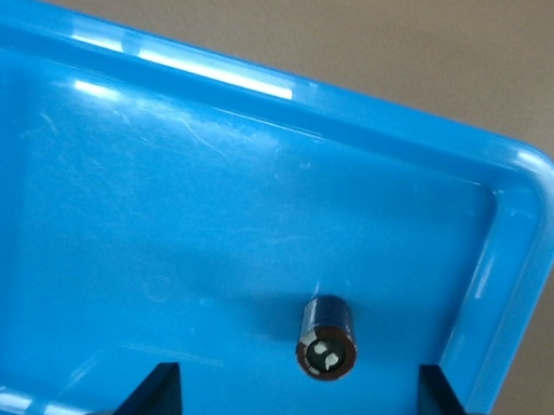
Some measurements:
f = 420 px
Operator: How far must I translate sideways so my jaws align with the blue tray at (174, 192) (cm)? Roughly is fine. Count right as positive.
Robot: -7
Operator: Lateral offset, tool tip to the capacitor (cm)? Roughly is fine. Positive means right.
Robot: 1
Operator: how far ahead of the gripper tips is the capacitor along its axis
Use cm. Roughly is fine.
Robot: 4
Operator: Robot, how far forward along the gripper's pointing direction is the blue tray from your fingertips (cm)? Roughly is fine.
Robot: 7
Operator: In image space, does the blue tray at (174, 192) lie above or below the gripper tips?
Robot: above
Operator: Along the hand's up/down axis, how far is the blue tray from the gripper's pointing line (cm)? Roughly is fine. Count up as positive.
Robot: 8
